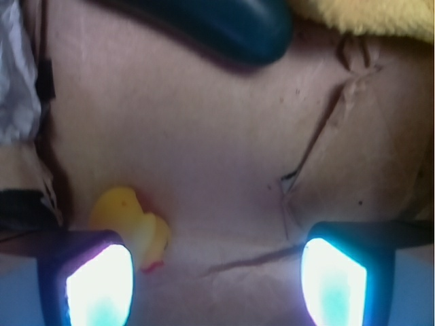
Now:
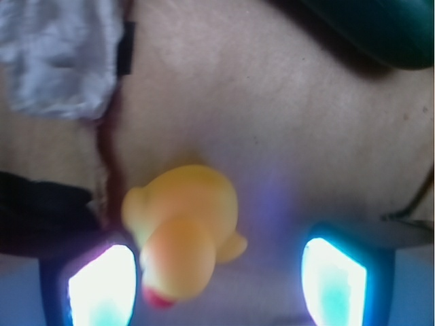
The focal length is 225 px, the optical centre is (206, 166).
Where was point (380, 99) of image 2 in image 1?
[257, 89]
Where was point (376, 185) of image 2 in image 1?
[267, 156]
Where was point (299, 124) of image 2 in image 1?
[195, 118]
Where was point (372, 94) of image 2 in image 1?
[249, 86]
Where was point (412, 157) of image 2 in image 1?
[293, 131]
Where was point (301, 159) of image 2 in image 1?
[203, 145]
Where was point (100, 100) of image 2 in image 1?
[31, 125]
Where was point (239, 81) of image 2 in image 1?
[142, 91]
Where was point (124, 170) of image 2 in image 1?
[67, 173]
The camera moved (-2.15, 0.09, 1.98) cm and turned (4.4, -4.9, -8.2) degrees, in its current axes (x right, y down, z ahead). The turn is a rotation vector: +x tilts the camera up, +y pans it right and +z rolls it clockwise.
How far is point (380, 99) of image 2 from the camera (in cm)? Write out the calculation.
In image 1: (257, 89)
Lens distortion: too large to triangulate
Depth ≈ 6.0 cm
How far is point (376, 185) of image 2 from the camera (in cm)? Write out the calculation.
In image 1: (267, 156)
Lens distortion: too large to triangulate
Depth ≈ 6.7 cm
